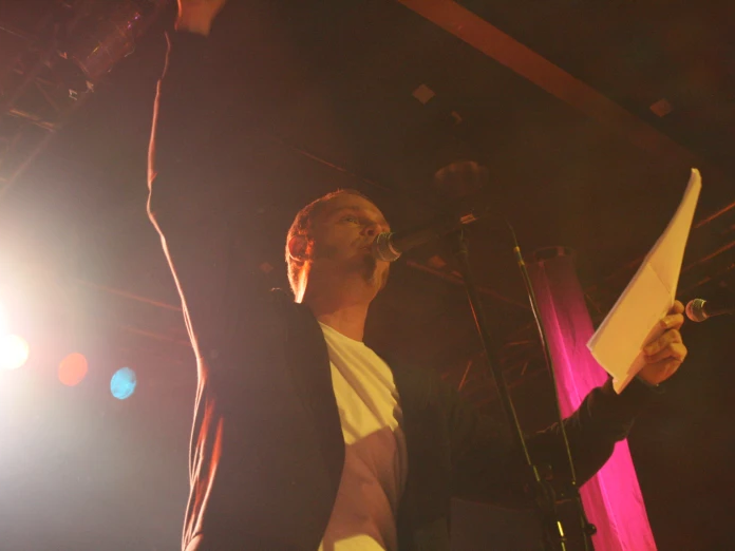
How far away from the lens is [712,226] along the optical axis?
16.2 ft

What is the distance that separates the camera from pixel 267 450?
1252 millimetres

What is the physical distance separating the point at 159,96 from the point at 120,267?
3639mm

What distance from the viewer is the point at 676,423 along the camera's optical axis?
5594 mm

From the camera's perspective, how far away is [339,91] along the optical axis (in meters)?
3.80

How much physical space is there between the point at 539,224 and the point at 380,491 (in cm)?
406

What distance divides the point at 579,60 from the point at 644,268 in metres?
3.00

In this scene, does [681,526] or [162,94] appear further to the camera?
[681,526]

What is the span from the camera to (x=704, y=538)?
5.09 m

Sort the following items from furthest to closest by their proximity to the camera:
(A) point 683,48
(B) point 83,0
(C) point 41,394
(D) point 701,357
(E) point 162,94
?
(D) point 701,357
(C) point 41,394
(A) point 683,48
(B) point 83,0
(E) point 162,94

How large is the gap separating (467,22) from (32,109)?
2.57 m

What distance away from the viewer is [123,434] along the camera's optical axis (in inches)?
195

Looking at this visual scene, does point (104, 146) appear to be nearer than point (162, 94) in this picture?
No

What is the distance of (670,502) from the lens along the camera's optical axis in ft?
17.7

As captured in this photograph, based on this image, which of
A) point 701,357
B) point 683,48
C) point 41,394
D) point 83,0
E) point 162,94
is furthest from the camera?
point 701,357

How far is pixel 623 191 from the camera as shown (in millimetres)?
4817

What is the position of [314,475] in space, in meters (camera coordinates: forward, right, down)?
(1.25, -0.11, 0.41)

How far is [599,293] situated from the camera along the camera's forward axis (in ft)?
18.7

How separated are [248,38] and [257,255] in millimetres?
2391

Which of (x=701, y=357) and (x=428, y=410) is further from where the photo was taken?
(x=701, y=357)

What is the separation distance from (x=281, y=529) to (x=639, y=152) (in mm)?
4140

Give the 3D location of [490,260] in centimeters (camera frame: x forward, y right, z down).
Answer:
(545, 109, -14)

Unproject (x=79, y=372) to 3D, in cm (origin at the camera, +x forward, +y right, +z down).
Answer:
(490, -233, 78)
